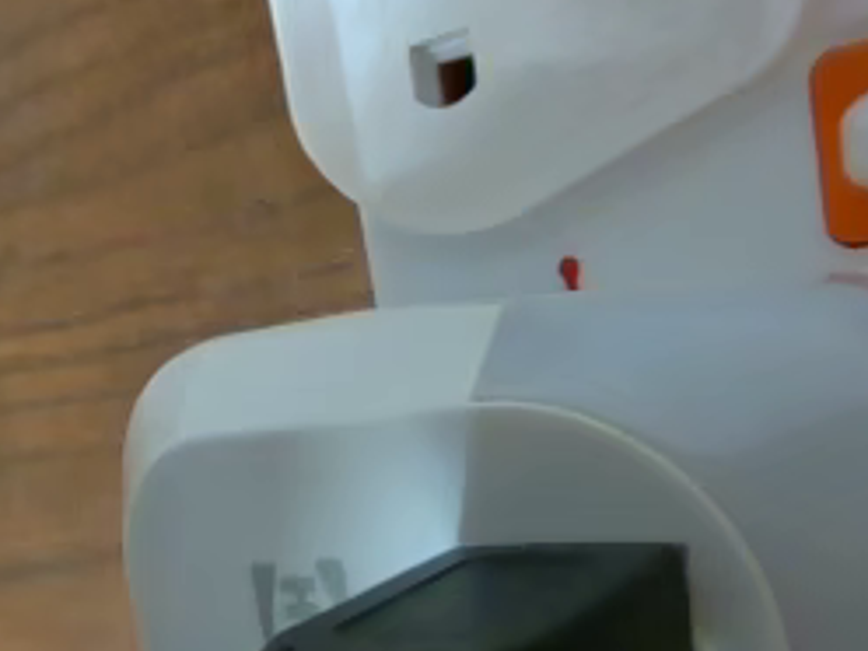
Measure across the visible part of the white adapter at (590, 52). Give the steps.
Real size ≈ 4.4 cm
Opposite edges: (281, 52), (778, 52)
Size in the image = 778 − 281 = 497 px
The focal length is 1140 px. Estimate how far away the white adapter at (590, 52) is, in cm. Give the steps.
Distance from the camera = focal length × real size / size in the image = 1140 × 4.4 / 497 = 10.1 cm
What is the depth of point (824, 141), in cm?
8.9
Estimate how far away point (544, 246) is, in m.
0.102
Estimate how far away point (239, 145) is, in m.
0.150
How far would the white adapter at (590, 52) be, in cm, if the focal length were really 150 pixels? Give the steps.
Distance from the camera = focal length × real size / size in the image = 150 × 4.4 / 497 = 1.3 cm
